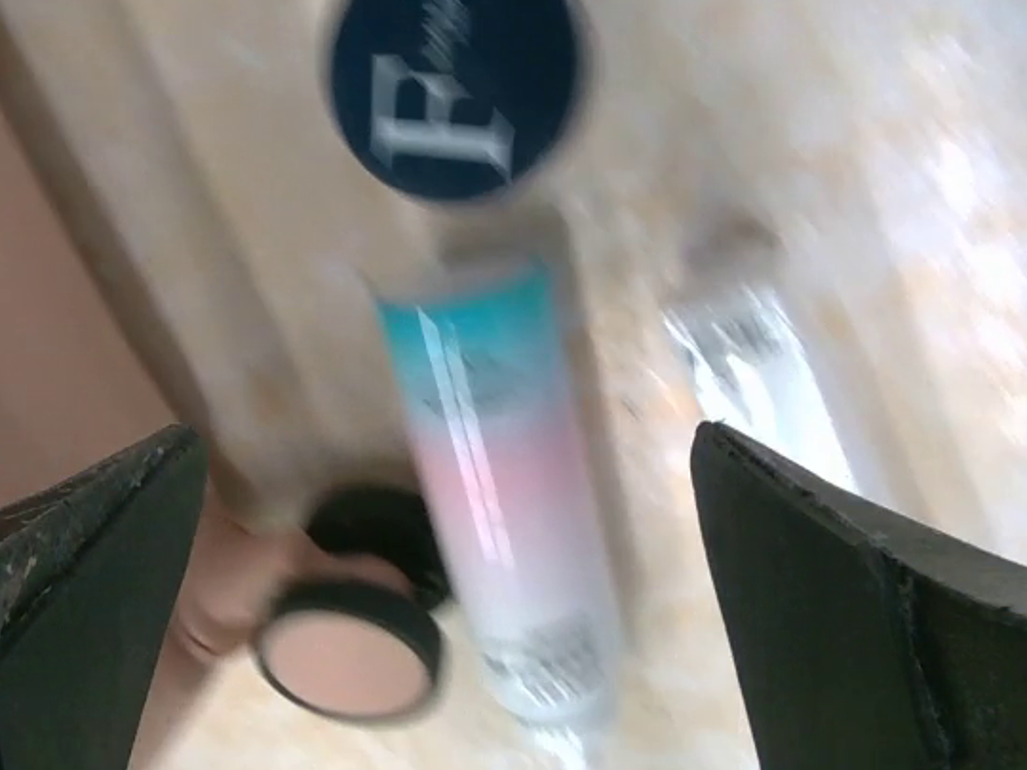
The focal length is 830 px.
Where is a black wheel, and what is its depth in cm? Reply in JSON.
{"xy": [347, 645], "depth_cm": 22.7}
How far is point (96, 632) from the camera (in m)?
0.104
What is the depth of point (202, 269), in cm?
26.2
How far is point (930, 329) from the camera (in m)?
0.205
